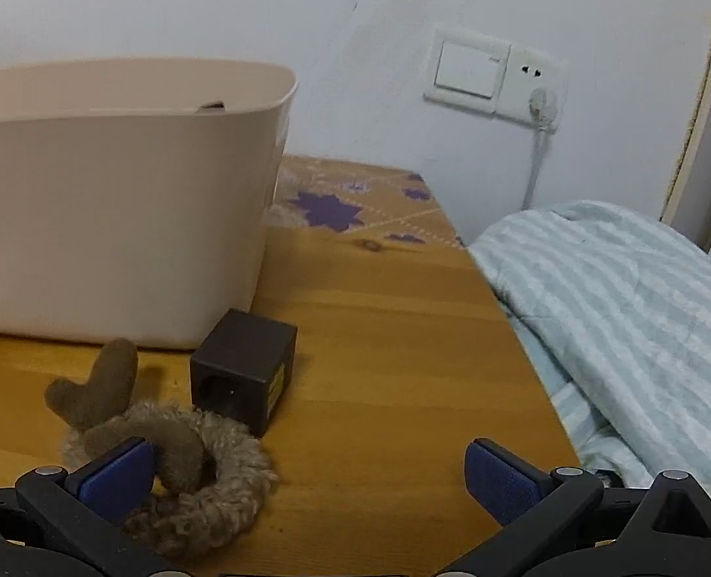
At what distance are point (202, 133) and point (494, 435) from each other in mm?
181

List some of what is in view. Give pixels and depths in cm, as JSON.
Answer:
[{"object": "striped blanket", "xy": [659, 341], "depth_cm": 30.3}, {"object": "small dark cube", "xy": [248, 375], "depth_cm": 17.7}, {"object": "brown fuzzy scrunchie", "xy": [196, 479], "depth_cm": 15.0}]

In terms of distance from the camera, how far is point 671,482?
3.06 inches

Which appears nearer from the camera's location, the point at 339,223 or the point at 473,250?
the point at 339,223

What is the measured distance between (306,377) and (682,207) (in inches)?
25.28

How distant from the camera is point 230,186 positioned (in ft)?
0.584

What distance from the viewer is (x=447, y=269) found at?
355mm

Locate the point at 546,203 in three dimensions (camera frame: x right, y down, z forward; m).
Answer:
(0.249, -0.113, 0.595)

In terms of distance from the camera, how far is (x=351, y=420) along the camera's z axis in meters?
0.211

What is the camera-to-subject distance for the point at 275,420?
203 millimetres

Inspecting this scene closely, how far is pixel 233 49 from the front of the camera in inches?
18.26

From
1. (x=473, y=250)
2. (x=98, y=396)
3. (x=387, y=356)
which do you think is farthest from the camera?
(x=473, y=250)

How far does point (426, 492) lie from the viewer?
183 millimetres

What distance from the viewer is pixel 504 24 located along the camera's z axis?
1.557 ft

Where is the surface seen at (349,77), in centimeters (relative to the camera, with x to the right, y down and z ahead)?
(-0.3, -23.1, 49.6)

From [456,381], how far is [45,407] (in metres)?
0.201

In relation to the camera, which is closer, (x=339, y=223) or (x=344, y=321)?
(x=344, y=321)

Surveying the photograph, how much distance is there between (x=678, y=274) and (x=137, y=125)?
0.386 metres
